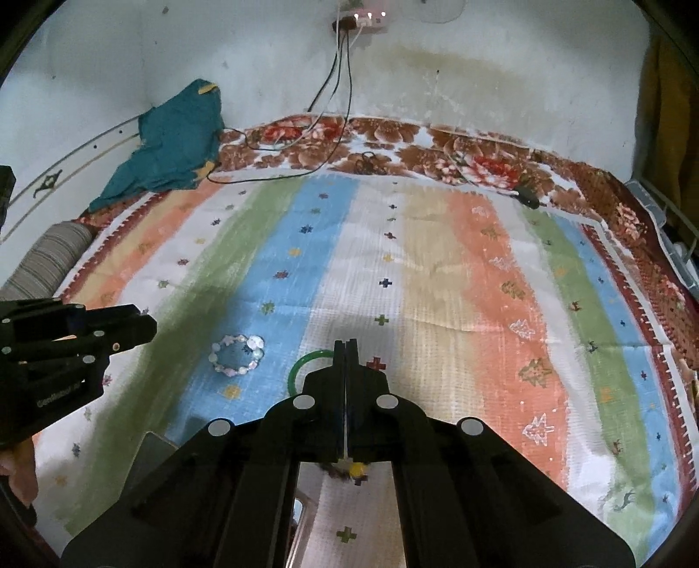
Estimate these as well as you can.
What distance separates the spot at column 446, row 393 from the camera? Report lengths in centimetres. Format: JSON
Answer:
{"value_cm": 24}
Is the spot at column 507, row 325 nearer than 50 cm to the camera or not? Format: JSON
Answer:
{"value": true}
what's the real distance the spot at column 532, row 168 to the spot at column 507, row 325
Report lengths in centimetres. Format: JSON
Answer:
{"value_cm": 62}
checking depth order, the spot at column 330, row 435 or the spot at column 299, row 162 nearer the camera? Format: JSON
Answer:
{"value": "spot at column 330, row 435"}
